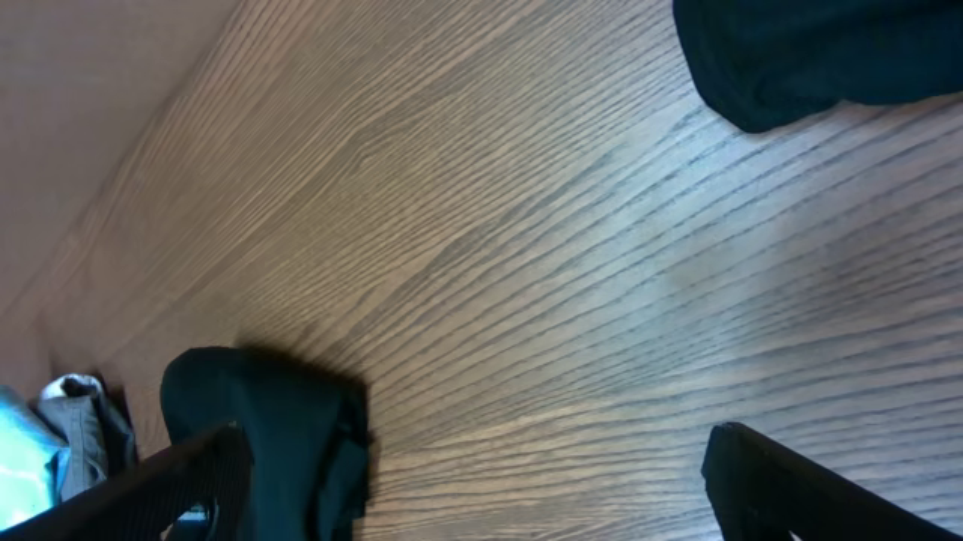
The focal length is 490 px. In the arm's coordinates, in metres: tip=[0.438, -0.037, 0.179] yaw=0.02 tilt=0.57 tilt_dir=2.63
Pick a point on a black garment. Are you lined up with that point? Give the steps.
Black garment: pixel (790, 54)
Going straight down, the gripper lands at: (651, 287)
Gap right in the picture ~ 0.053 m
Gap up in the picture ~ 0.103 m
Picture right, in the arm's axes = (cos(yaw), sin(yaw)) = (cos(0.02), sin(0.02)) = (1.000, 0.020)
Picture up, in the arm's axes = (-sin(yaw), cos(yaw)) = (-0.020, 1.000)
Move = gap right * picture right + gap up * picture up = 0.053 * (1.000, 0.020) + 0.103 * (-0.020, 1.000) = (0.051, 0.104) m
Target = tip + move = (0.438, -0.037) + (0.051, 0.104) = (0.489, 0.067) m
Distance to move = sqrt(0.051**2 + 0.104**2) = 0.116 m
Lined up (within 0.02 m)? 0.116 >= 0.02, so no
